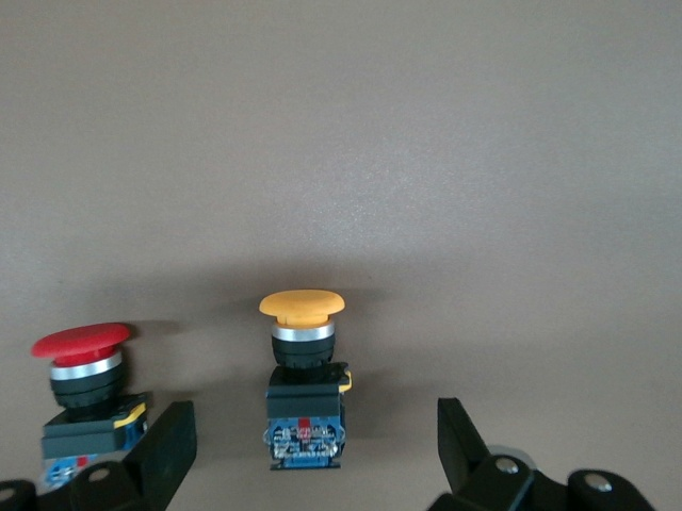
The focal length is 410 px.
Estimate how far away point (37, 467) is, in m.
0.214
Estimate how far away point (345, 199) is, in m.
0.211
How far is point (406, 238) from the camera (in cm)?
21.3
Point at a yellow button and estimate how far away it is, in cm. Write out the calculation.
Position in the image: (302, 308)
Edge pixels: (260, 310), (344, 306)
Apparent span = sqrt((344 - 260)^2 + (310 - 306)^2) = 84 px
Real span ≈ 3.9 cm
Distance from the camera = focal length * real span / apparent span = 410 * 3.9 / 84 = 19.0 cm
